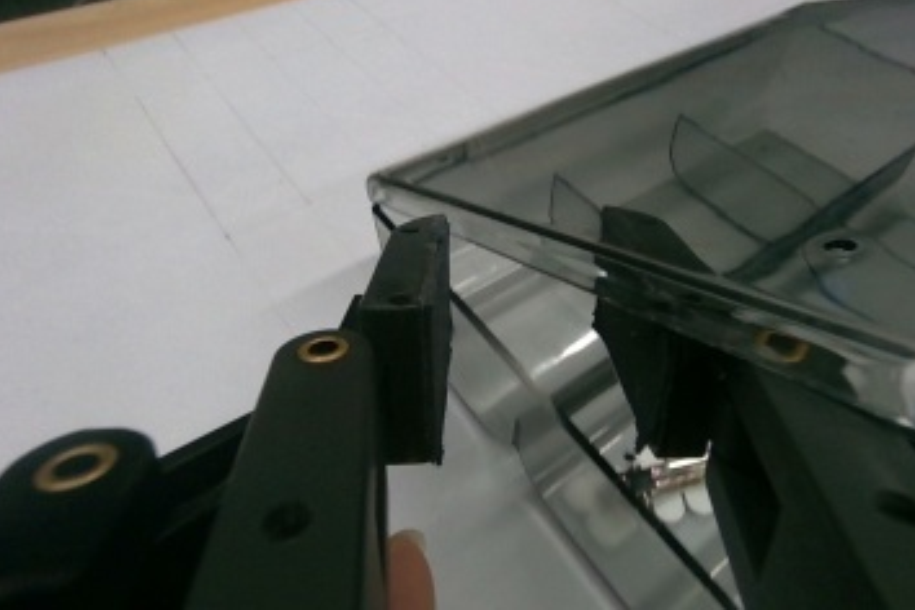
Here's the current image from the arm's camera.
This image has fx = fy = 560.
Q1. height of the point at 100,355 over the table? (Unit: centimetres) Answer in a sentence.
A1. The point at 100,355 is 0.0cm above the table.

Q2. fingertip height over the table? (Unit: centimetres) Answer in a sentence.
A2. The tool tip's height over the table is 5.9cm.

